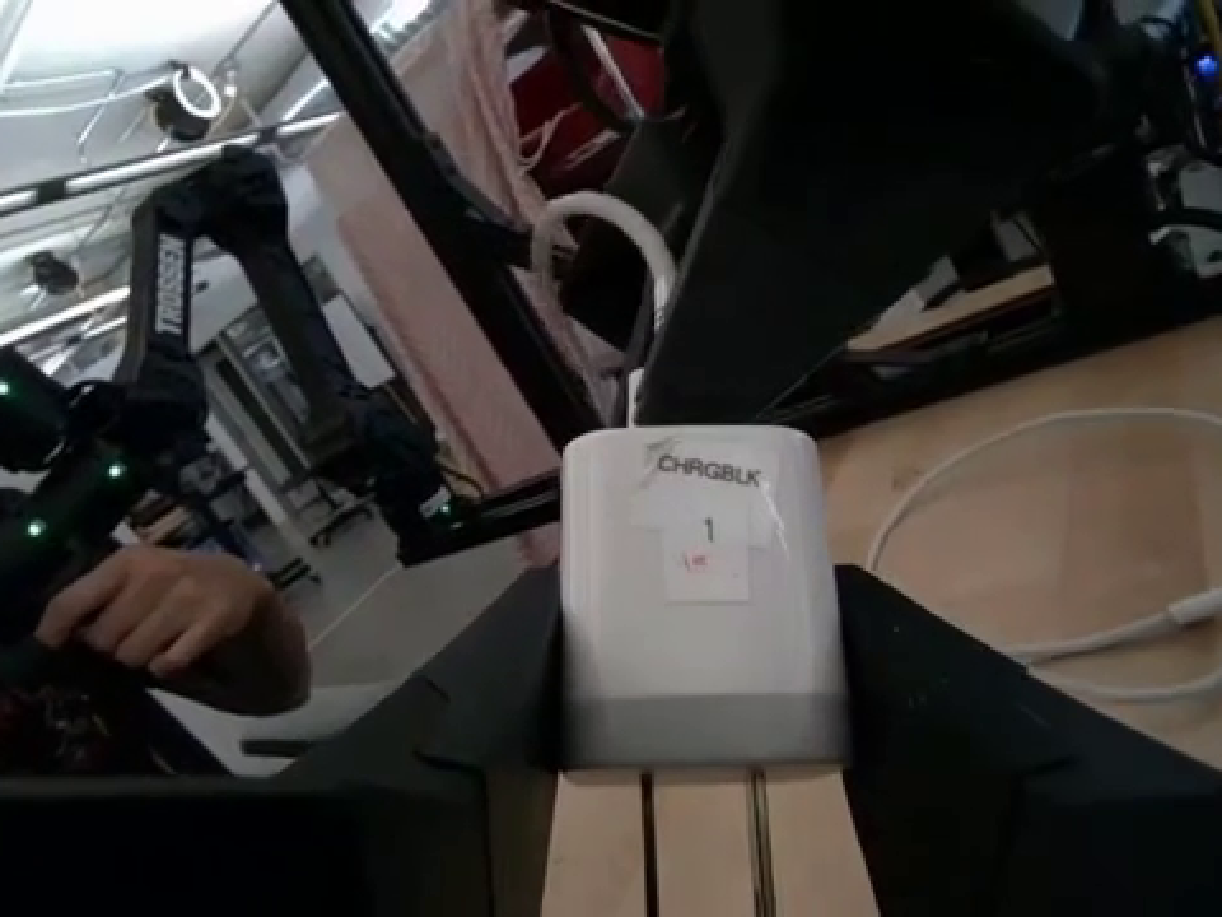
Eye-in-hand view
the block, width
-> 0.030 metres.
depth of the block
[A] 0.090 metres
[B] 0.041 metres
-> [A] 0.090 metres
